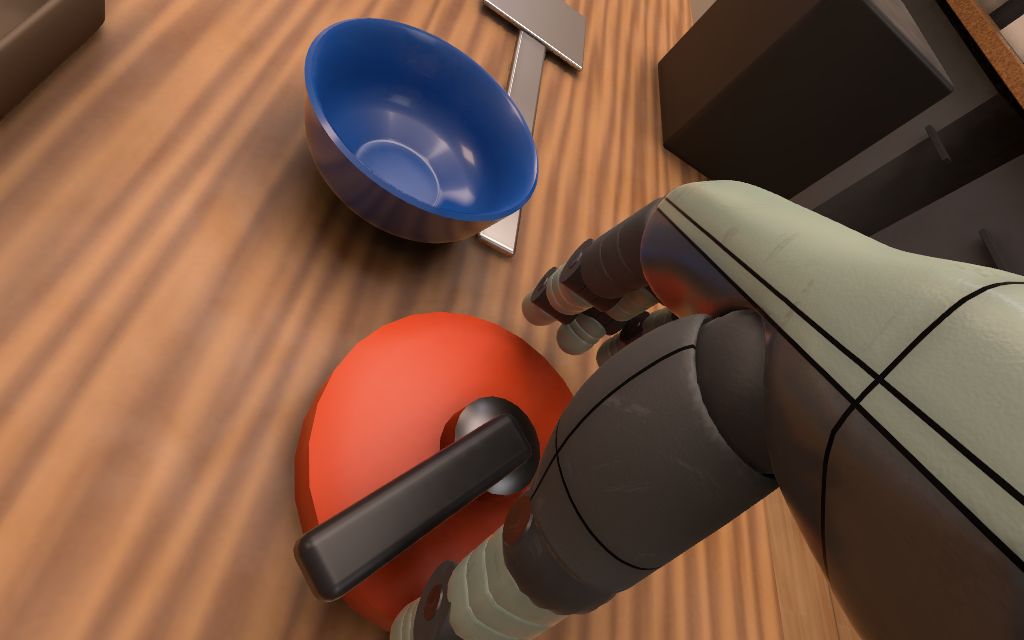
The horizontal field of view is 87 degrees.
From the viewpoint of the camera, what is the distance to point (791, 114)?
414 millimetres

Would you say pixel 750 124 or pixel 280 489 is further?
pixel 750 124

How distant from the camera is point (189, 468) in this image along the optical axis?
173 millimetres

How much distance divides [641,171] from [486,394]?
0.27 meters

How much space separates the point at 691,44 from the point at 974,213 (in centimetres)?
174.9

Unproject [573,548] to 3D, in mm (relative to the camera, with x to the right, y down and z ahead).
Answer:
(12, 44, 103)

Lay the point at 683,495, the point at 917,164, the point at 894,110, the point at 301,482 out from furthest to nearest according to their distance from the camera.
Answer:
the point at 917,164 > the point at 894,110 > the point at 301,482 > the point at 683,495

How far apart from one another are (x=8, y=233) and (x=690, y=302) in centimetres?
21.1

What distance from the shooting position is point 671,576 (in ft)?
0.85

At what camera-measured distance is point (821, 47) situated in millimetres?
372

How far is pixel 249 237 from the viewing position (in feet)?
0.72

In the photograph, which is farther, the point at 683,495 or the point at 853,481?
the point at 683,495

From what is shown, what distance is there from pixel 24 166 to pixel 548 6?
0.38m

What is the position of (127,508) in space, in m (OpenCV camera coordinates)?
(-0.114, 0.056, 0.160)

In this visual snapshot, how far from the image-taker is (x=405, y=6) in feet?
1.13

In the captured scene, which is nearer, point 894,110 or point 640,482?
point 640,482

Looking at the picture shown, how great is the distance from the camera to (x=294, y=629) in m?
0.17

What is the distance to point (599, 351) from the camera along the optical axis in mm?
253

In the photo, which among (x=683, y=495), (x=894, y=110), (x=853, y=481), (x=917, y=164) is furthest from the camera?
(x=917, y=164)

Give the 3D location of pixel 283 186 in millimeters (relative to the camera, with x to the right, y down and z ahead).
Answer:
(-101, -59, 238)

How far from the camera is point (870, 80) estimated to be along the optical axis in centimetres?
38.6

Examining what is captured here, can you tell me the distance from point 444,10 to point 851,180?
225.1 cm

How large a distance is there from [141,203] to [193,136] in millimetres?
41
